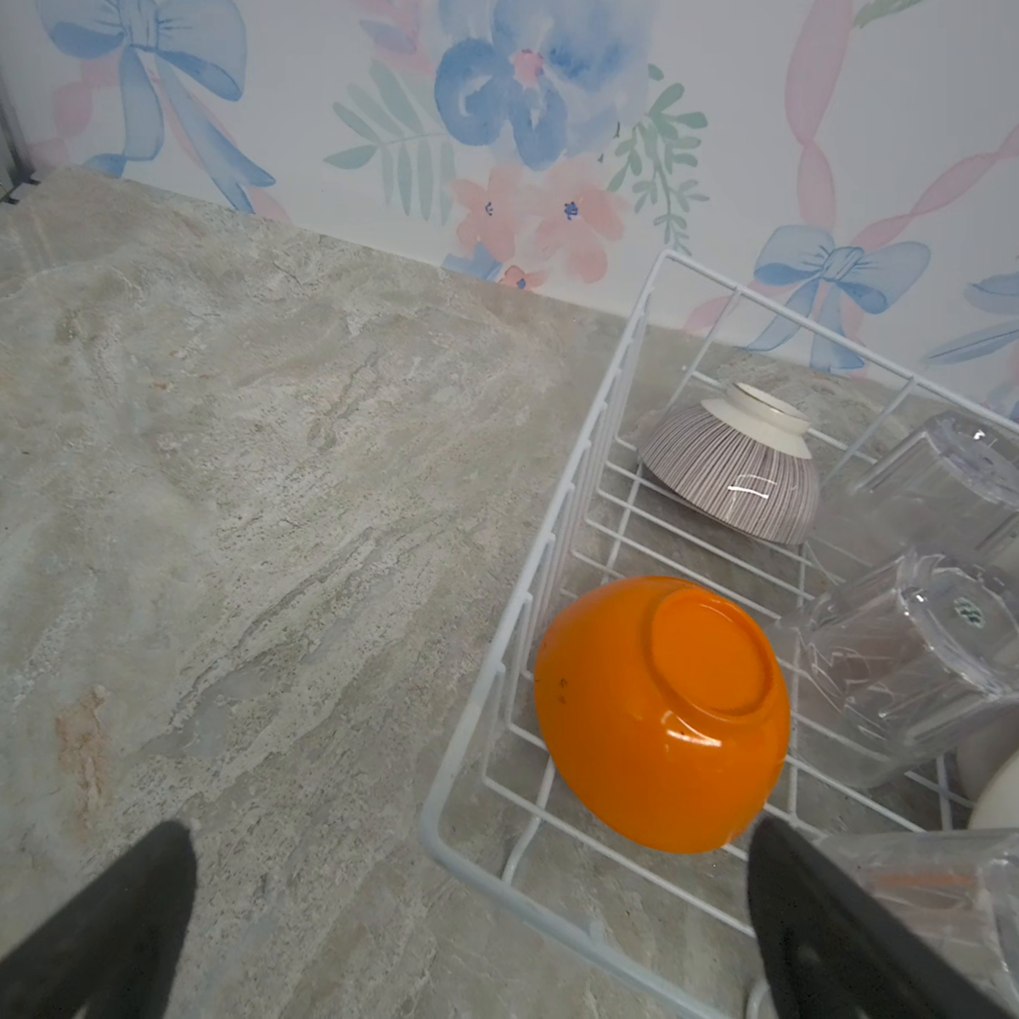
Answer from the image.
To fit around the striped bowl at (725, 451), the fingers should spread 95 millimetres.
Edge to edge, the orange bowl at (663, 702) spans 100 millimetres.
The direct distance between the orange bowl at (663, 702) and the dish rack at (646, 910) works out to 96 millimetres.
From where the picture was taken, the striped bowl at (725, 451) is about 332 millimetres away.
